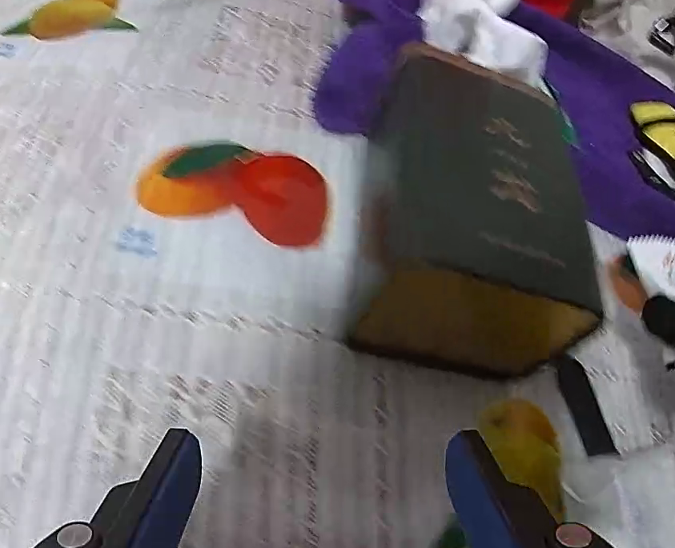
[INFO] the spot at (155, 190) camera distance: 19 centimetres.
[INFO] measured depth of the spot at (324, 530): 14 centimetres.
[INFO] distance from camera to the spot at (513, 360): 17 centimetres.
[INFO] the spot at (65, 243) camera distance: 17 centimetres.
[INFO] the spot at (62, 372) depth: 14 centimetres.
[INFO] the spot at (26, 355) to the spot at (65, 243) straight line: 5 centimetres.
